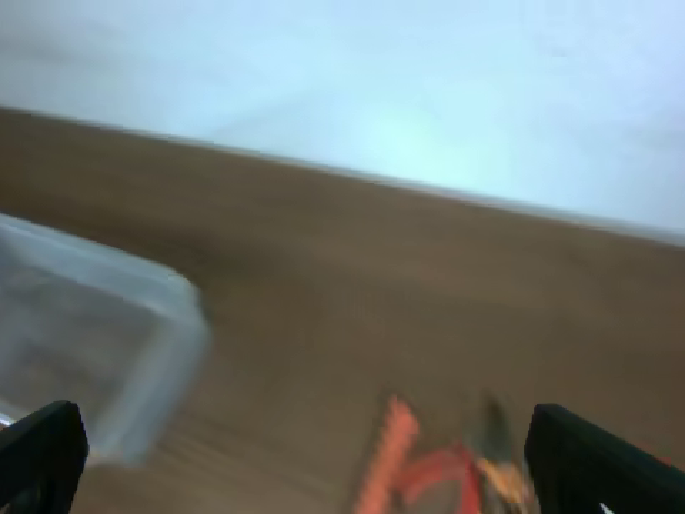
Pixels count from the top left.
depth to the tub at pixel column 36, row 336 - 50.3 cm.
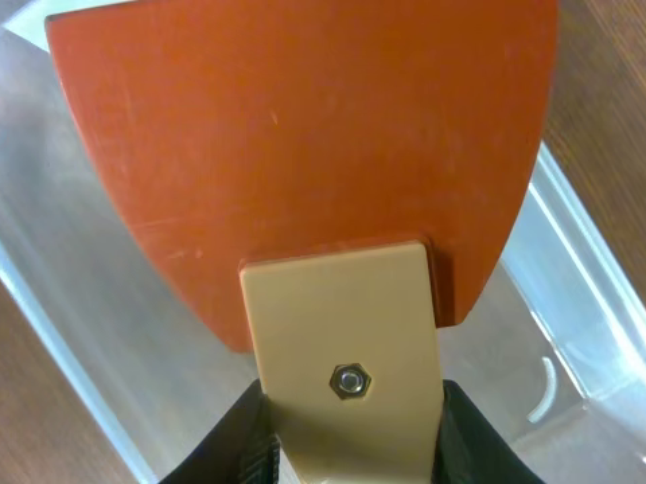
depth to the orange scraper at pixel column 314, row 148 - 8.2 cm.
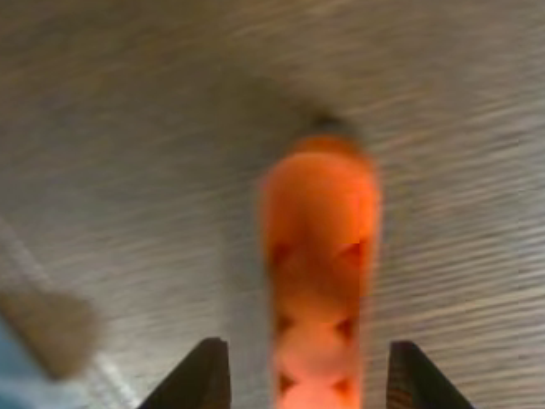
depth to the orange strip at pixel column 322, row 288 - 9.3 cm.
